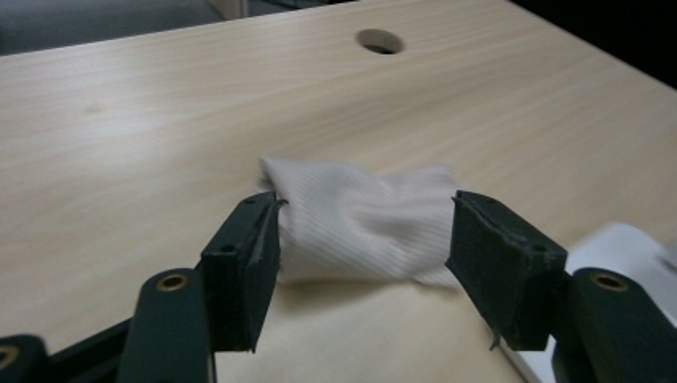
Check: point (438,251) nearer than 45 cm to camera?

Yes

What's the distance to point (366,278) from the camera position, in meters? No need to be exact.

I'd estimate 0.18 m.

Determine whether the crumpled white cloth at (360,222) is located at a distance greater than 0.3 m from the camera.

No

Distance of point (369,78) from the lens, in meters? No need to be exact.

It's 0.30 m away.

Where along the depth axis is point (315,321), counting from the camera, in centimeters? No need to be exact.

Maybe 16 cm.

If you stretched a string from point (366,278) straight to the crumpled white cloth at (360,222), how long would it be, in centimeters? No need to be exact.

Looks like 3 cm.

